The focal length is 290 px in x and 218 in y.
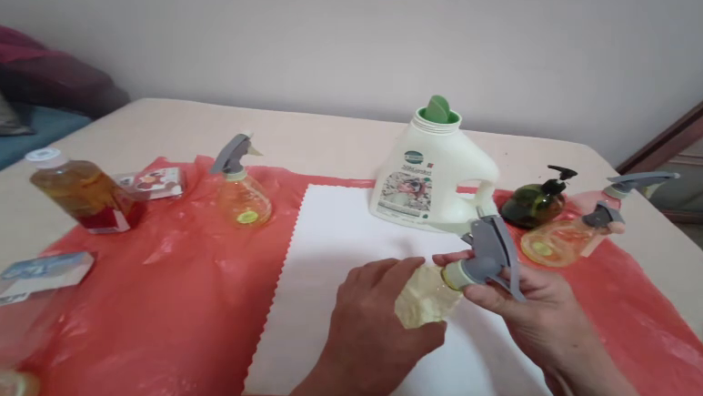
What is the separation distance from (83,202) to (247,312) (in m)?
0.278

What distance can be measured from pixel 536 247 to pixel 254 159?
0.584m

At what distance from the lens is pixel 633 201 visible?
62.4 centimetres

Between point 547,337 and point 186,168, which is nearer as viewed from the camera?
point 547,337

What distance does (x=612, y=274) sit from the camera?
1.504 feet

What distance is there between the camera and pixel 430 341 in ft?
0.777

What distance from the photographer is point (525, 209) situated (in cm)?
52.0

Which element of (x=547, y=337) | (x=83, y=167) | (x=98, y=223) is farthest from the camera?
(x=98, y=223)

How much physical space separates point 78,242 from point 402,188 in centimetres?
47.6

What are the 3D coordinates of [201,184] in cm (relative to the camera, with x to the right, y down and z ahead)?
(-26.7, -3.4, 52.9)

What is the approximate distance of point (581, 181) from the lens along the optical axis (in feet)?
2.173

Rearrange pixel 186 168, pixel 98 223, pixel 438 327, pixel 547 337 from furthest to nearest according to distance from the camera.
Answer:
pixel 186 168 > pixel 98 223 > pixel 438 327 > pixel 547 337

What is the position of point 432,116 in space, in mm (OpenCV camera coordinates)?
(98, -131, 327)

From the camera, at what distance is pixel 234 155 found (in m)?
0.367

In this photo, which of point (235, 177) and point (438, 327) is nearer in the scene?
point (438, 327)

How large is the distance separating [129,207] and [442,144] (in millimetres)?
465

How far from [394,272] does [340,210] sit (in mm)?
269

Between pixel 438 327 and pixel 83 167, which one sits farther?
pixel 83 167

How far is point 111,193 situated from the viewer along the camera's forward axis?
1.327 feet

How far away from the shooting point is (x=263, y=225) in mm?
487

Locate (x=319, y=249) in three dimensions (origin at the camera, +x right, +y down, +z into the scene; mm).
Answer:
(-48, 102, 458)

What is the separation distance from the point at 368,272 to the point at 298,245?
21.3 centimetres

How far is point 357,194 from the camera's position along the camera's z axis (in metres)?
0.549
